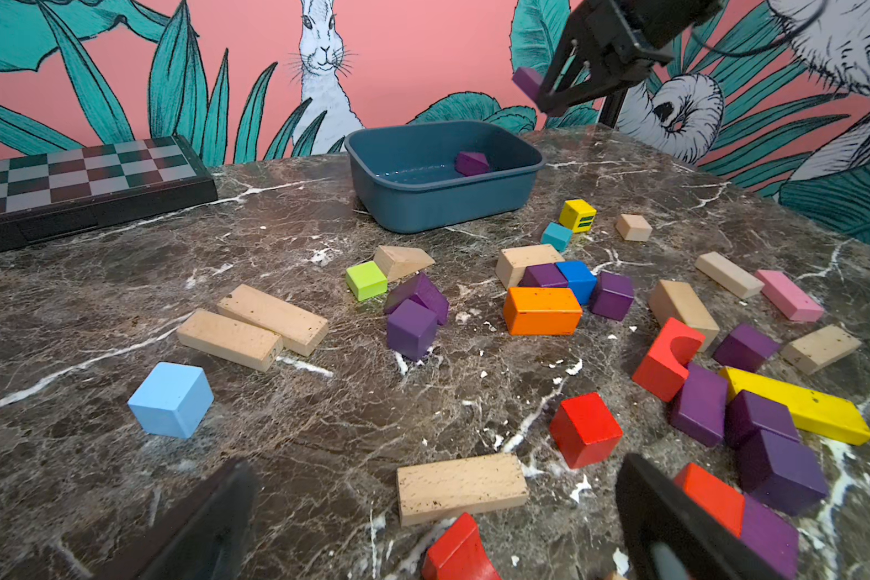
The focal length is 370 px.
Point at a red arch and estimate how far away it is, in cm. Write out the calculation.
Location: (667, 358)
Opposite edges: (651, 392), (690, 327)
Apparent size = √((690 - 651)² + (392 - 327)²) = 76 px
Physical size ≈ 6.2 cm
Distance = focal length × physical size / apparent size = 370 × 6.2 / 76 = 30.2 cm
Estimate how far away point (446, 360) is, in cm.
29.9
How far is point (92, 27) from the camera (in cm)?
42.0
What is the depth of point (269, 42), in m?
0.503
